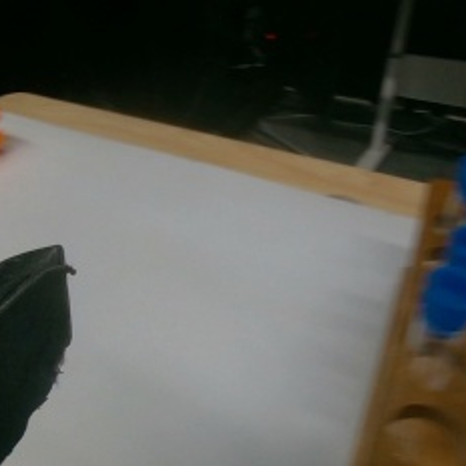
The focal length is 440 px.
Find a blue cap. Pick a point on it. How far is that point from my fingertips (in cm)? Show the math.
Where the fingertips would meet: pixel (260, 265), depth ≈ 11.2 cm
Blue cap: pixel (452, 290), depth ≈ 13.0 cm
Ahead = object depth − fingertip depth = 13.0 − 11.2 = 1.8 cm
Right of the fingertips ≈ 5.9 cm
Down from the fingertips ≈ 0.8 cm
Straight-line distance = √(ahead² + right² + down²) = √(1.8² + 5.9² + 0.8²) = 6.2 cm
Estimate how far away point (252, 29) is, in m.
1.90
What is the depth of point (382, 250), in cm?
33.5
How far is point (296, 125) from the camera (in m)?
1.98
